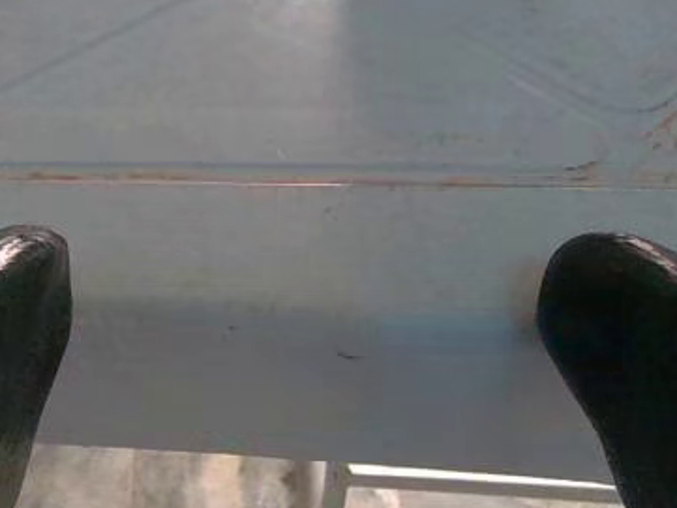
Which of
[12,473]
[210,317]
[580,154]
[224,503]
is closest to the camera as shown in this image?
[12,473]

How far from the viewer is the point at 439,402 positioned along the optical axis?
113mm

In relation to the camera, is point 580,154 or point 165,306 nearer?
point 165,306

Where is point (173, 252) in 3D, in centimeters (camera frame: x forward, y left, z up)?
(11.9, 2.6, 0.0)

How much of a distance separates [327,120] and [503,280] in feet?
0.165

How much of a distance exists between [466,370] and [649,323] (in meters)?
0.030

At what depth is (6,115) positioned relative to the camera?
15.4 cm

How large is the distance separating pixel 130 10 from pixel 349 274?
11.0cm

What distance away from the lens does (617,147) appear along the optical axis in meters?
0.134

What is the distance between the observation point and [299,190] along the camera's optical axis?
0.130 metres

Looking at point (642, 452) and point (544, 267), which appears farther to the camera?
point (544, 267)

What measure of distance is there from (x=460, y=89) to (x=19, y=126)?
0.290 ft

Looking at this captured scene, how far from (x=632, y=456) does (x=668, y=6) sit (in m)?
0.116

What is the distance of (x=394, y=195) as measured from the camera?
0.416 feet

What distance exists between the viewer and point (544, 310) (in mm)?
104

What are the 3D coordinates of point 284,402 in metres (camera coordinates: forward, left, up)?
(0.117, 0.008, -0.022)

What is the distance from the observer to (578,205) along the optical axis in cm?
12.3

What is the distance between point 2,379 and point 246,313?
0.133 ft

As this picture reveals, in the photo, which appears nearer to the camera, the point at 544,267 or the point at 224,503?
the point at 544,267

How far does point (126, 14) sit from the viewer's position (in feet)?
0.608

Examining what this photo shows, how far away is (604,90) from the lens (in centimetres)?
14.6

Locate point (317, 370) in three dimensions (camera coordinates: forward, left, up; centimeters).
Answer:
(11.3, 0.3, -1.7)

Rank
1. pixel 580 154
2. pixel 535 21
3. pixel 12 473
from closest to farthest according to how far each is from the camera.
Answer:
pixel 12 473 → pixel 580 154 → pixel 535 21
